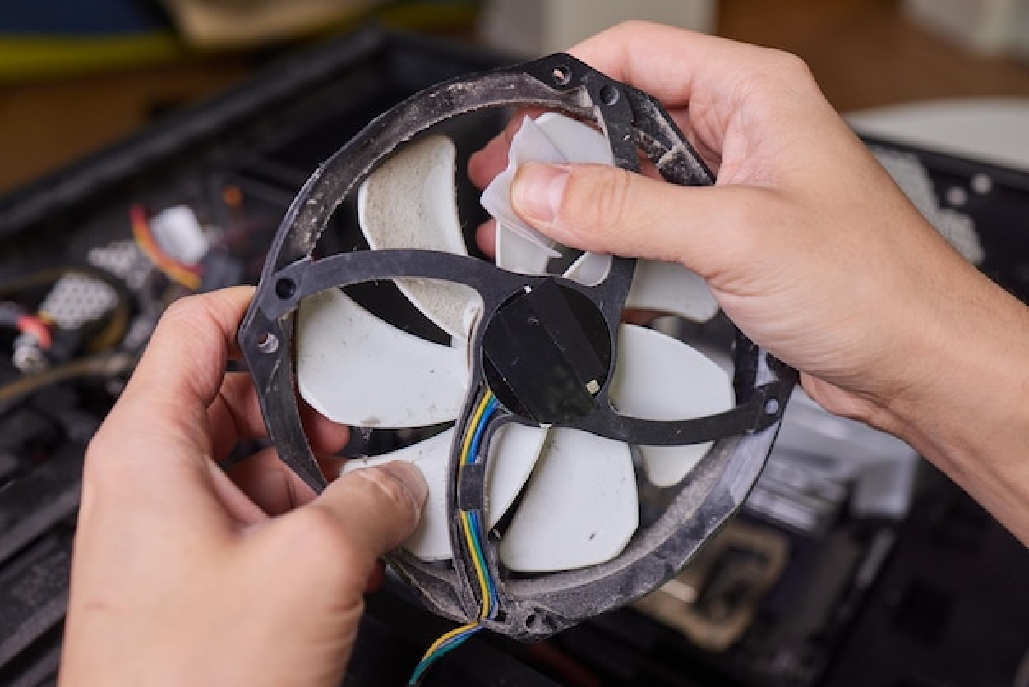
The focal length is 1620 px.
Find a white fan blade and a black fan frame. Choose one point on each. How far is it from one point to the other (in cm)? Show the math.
White fan blade: at (421, 224), depth ≈ 42.5 cm
Black fan frame: at (495, 291), depth ≈ 41.1 cm
Gap in the image plane ≈ 2.7 cm
Depth gap = 42.5 - 41.1 = 1.4 cm
Straight-line distance = sqrt(gap in the image plane^2 + depth gap^2) = sqrt(2.7^2 + 1.4^2) = 3.0 cm
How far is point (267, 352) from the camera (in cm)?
39.6
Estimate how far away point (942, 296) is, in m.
0.438
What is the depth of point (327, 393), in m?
0.412
